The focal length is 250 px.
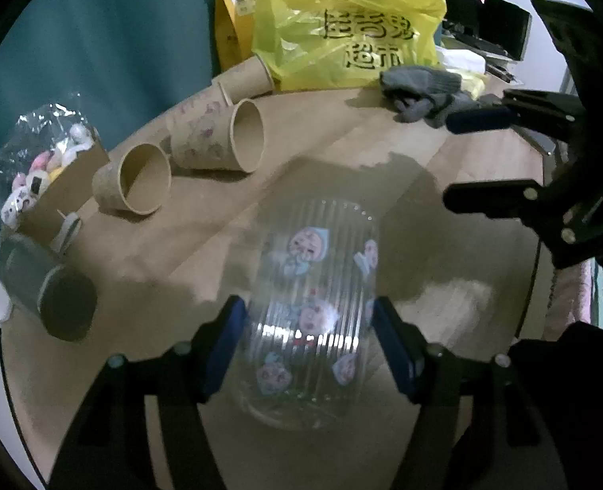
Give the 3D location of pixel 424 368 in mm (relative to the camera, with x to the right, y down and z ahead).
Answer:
(41, 42, 66)

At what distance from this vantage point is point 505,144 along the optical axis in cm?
23.4

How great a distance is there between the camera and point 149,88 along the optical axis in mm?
318

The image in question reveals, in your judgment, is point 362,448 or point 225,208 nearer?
point 362,448

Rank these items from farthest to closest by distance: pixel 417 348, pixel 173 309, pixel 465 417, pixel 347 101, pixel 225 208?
pixel 347 101 > pixel 225 208 > pixel 173 309 > pixel 465 417 > pixel 417 348

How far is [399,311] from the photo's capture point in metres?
0.148

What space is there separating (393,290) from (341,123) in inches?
8.16

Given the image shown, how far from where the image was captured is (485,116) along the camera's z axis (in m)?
0.119

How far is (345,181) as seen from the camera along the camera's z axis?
8.32 inches

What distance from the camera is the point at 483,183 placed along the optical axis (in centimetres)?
9.1

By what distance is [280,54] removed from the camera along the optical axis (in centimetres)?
27.9

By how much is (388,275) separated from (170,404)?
0.151 meters

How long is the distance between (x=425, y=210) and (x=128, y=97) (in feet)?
1.651

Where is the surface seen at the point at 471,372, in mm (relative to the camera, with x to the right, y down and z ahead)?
(59, 45, 61)

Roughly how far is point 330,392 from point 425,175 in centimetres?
20.9

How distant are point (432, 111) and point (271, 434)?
369 mm

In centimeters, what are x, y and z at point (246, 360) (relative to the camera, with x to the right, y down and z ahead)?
(-2.3, 4.7, 9.1)

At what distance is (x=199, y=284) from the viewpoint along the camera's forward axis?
17.1 centimetres

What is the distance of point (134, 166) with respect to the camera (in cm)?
21.0

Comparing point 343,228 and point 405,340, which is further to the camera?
point 343,228

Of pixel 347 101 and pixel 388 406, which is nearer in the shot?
pixel 388 406

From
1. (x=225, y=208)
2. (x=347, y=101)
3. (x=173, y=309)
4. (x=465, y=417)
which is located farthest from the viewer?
(x=347, y=101)

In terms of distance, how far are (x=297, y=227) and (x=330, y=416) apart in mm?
80
